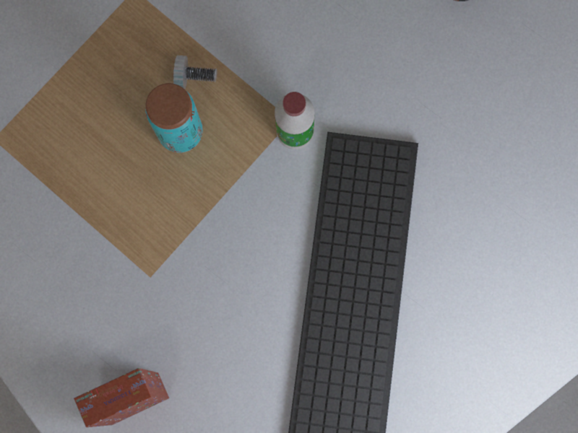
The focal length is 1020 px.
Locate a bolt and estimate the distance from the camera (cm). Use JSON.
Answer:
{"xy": [191, 72], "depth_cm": 144.7}

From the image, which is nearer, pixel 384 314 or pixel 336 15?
pixel 384 314

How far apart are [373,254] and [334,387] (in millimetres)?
190

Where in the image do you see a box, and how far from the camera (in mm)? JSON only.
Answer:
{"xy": [121, 397], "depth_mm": 1227}

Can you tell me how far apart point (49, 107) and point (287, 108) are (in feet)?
1.237

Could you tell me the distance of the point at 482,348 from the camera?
1.402m

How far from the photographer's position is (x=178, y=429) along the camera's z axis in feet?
4.552

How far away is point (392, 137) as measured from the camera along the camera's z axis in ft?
4.785

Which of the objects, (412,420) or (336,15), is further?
(336,15)

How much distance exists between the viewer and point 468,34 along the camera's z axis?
1.485m

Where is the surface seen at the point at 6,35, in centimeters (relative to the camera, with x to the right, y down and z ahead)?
(-41.3, -26.6, 149.6)

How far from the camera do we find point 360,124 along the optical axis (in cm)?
146.3

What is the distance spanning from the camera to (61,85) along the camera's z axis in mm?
1480

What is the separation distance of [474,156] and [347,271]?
0.247 metres

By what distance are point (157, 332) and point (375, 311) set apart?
0.989 ft

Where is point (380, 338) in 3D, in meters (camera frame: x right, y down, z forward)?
(0.124, 0.166, 1.389)

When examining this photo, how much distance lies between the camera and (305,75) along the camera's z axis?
4.847 feet

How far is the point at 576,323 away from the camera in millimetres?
1406
